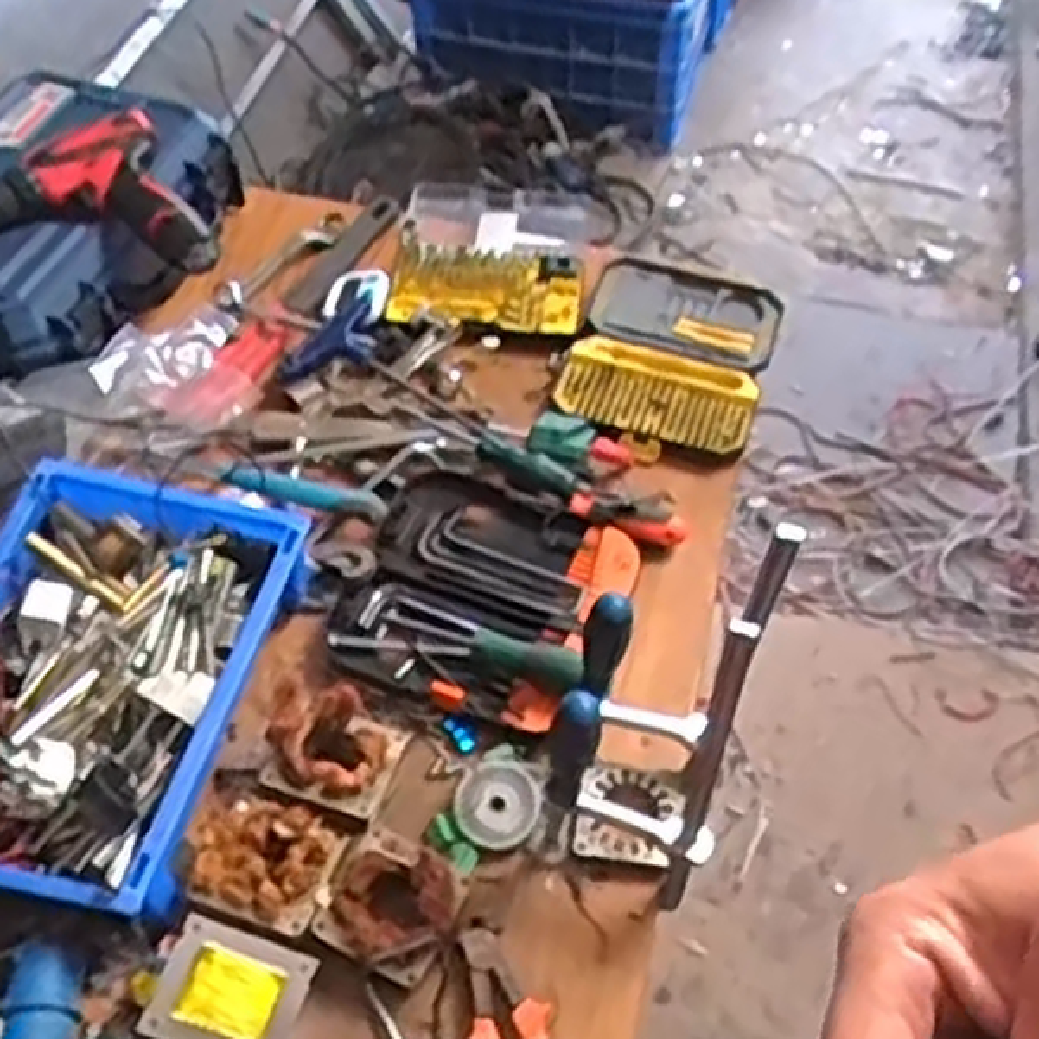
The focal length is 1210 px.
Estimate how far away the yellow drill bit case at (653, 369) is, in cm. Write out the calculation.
Opposite edges: (572, 342), (761, 395)
Physical size ≈ 18.9 cm
Size in the image = √((761 − 572)² + (395 − 342)²) = 196 px
Distance = focal length × physical size / size in the image = 1210 × 18.9 / 196 = 116.7 cm
